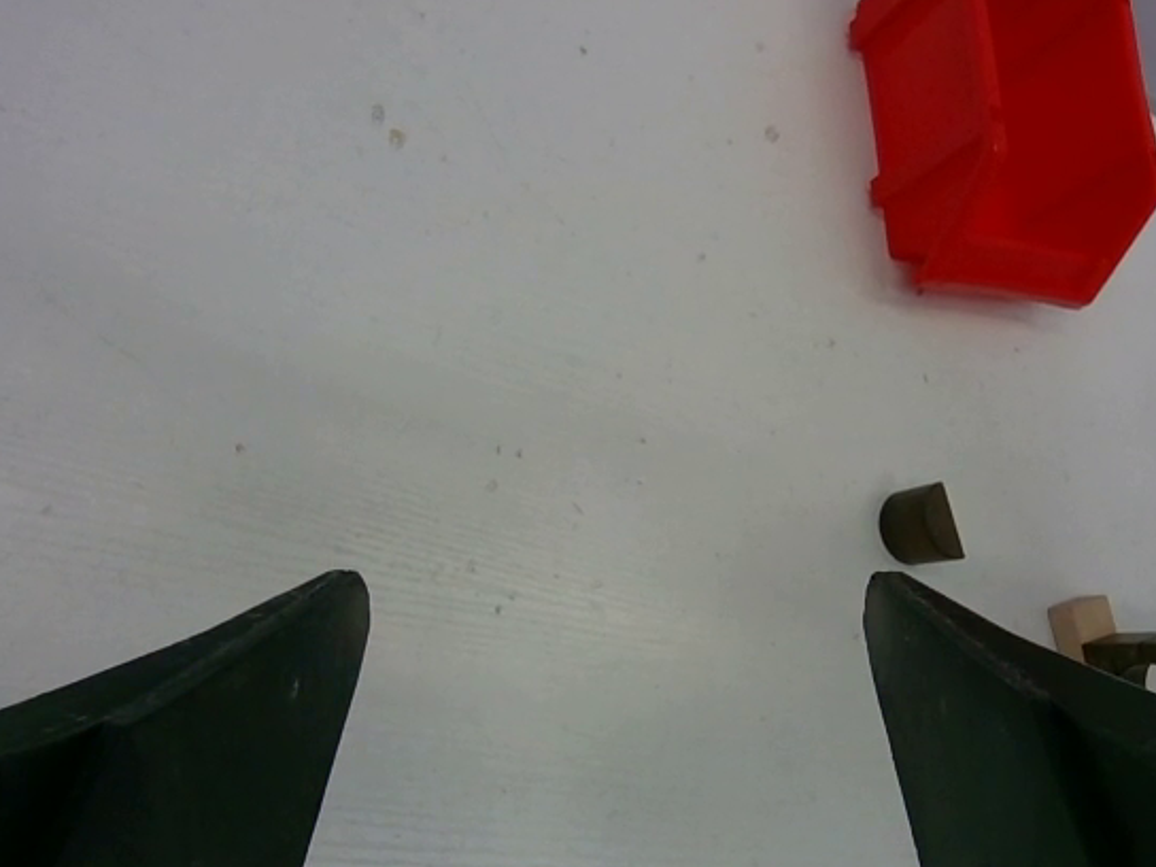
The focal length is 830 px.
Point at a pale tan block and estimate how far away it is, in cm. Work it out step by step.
Location: (1080, 619)
Edge pixels: (1052, 637), (1111, 620)
Size in the image = √((1111 − 1052)² + (637 − 620)²) = 61 px
Real size ≈ 3.3 cm
Distance = focal length × real size ÷ size in the image = 830 × 3.3 ÷ 61 = 44.9 cm
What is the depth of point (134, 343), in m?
0.260
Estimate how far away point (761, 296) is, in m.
0.378
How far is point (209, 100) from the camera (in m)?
0.283
